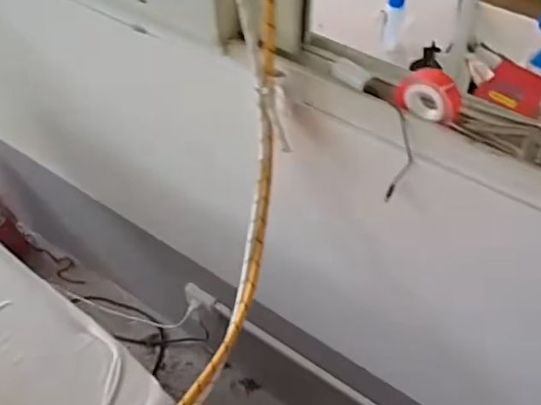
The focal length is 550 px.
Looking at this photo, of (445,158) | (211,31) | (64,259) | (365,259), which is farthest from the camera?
(64,259)

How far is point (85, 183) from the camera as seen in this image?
1440 millimetres

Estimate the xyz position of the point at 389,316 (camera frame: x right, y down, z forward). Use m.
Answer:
(0.219, 0.209, 1.006)

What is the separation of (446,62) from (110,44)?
2.558 feet

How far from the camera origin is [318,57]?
27.68 inches

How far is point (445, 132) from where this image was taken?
0.631 meters

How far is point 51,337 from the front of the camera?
2.644 feet

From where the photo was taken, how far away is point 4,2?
1.219m

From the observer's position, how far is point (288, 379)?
5.291 ft

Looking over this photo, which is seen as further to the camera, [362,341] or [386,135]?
[362,341]

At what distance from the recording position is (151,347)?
1706 millimetres

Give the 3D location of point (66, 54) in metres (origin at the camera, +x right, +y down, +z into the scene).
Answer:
(-0.474, -0.345, 1.283)

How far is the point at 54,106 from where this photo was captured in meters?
1.346

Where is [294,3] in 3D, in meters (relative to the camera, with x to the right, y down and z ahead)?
(0.029, -0.237, 0.653)

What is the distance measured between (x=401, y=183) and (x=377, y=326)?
44.4 centimetres

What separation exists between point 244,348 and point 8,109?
92.6 centimetres

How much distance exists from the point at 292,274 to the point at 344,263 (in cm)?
11.0

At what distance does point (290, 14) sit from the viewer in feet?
2.167

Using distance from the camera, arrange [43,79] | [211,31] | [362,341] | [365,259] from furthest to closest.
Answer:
[43,79] > [362,341] > [365,259] > [211,31]

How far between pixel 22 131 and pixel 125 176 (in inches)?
11.04

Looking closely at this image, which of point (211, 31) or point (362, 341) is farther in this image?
point (362, 341)

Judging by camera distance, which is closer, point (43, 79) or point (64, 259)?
point (43, 79)

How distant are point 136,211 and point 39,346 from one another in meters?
0.708
